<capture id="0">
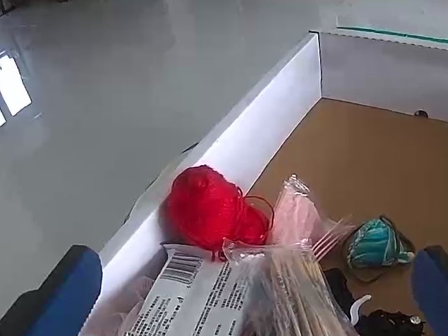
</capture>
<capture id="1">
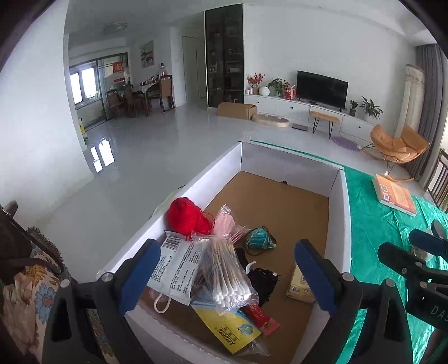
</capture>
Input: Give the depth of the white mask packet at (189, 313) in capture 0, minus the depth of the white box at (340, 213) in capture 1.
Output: -4.3cm
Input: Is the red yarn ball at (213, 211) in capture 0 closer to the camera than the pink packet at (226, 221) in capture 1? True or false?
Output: True
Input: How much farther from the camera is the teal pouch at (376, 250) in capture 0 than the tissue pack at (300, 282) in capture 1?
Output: 6.7cm
